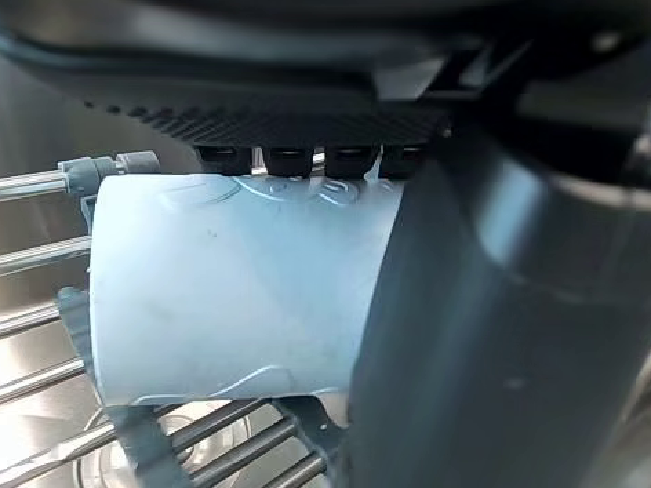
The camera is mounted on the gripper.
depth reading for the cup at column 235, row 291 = 77 mm
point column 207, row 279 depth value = 77 mm
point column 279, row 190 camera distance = 91 mm
